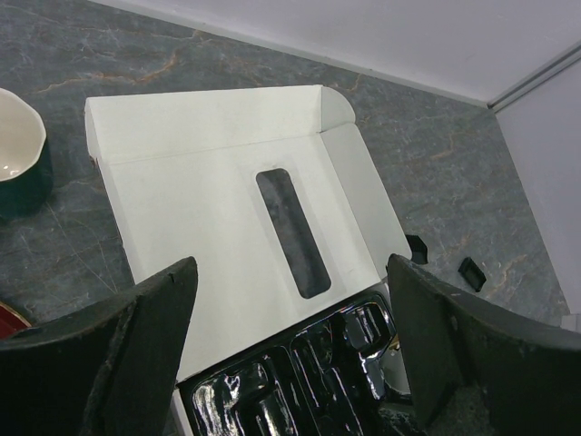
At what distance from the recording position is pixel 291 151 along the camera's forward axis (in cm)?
43.7

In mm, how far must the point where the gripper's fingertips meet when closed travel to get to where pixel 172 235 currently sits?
220

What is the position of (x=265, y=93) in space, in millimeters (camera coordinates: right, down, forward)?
(-35, -145, 407)

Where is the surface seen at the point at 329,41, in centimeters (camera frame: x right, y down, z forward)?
(6.1, -31.6, 62.9)

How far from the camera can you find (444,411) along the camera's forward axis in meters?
0.093

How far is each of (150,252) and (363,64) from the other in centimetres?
55.5

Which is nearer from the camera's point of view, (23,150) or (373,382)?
(23,150)

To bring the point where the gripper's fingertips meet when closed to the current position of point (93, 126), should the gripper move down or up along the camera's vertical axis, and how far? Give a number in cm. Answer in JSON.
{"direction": "up", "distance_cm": 10.1}

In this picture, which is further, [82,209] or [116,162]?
[82,209]

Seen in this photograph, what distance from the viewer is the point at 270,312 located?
1.184 ft

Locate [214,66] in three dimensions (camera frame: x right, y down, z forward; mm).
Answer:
(-118, -222, 515)

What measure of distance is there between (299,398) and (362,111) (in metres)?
0.479

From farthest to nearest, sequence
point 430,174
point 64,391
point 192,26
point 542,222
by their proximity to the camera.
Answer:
1. point 542,222
2. point 430,174
3. point 192,26
4. point 64,391

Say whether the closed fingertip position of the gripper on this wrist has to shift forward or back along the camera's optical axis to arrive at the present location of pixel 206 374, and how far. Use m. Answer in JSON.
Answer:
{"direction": "forward", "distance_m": 0.174}

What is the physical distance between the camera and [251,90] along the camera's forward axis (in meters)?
0.395

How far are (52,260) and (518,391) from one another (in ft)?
1.287

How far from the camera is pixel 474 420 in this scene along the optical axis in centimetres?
7.8

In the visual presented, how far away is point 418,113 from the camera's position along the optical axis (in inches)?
28.09

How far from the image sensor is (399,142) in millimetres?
654

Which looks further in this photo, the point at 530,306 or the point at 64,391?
the point at 530,306

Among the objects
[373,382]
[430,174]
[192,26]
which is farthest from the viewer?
[430,174]

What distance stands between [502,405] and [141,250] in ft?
1.011

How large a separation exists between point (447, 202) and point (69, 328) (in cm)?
67.2

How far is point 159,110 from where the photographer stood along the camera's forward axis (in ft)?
1.124

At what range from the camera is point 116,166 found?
1.090ft

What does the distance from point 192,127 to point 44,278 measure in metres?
0.202

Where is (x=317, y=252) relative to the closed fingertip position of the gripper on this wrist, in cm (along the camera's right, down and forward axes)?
(2.6, 2.0, 26.0)
